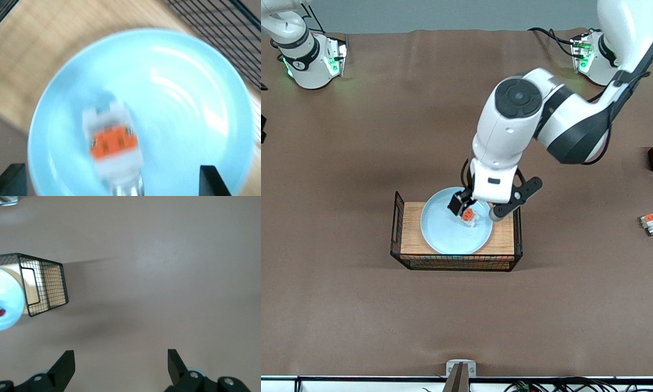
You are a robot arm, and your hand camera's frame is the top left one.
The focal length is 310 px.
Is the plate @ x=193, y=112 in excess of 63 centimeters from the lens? no
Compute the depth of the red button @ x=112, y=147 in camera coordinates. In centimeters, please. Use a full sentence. Along the camera's viewing axis, the red button @ x=112, y=147 is 22.5 centimeters out.
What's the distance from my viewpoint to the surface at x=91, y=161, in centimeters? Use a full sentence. Along the camera's viewing axis, the surface at x=91, y=161 is 25.9 centimeters out.
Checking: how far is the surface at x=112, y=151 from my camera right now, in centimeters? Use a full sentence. The surface at x=112, y=151 sits 22.6 centimeters from the camera.
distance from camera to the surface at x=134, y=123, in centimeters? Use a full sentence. The surface at x=134, y=123 appears at a camera distance of 25.9 centimeters.
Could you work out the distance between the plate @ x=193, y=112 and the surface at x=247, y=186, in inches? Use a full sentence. The real-world distance between the plate @ x=193, y=112 and the surface at x=247, y=186 is approximately 3.9 inches.
